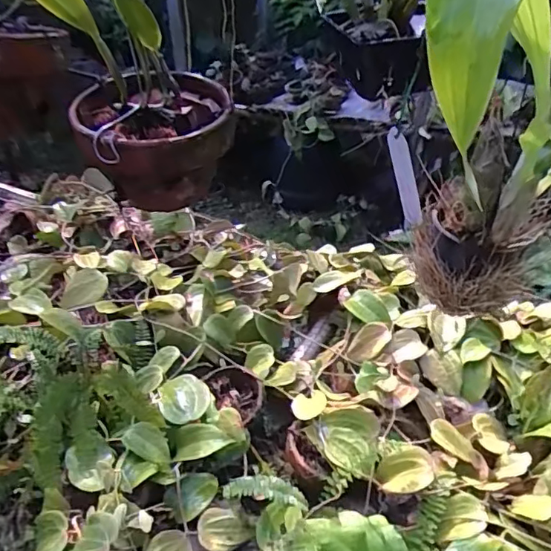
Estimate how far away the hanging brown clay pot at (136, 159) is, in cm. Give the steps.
Edges: (70, 124), (236, 124)
Real size ~ 16.2 cm
Apparent size = 236 - 70 = 166 px
Focal length ~ 540 px
Depth = focal length * real size / apparent size = 540 * 16.2 / 166 = 52.7 cm
